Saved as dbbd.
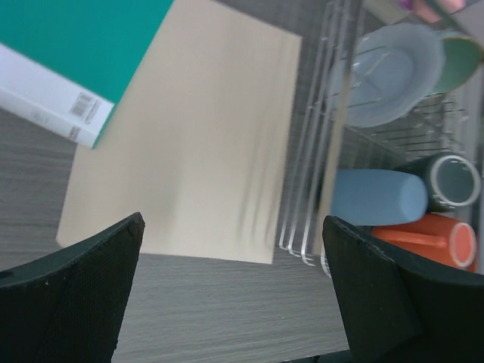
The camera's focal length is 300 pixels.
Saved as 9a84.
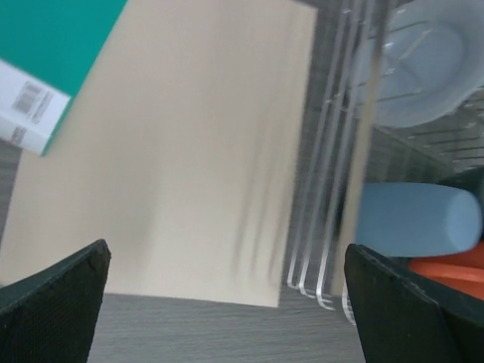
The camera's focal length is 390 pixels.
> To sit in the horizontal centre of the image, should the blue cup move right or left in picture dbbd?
left
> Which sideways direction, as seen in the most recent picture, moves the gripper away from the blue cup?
left
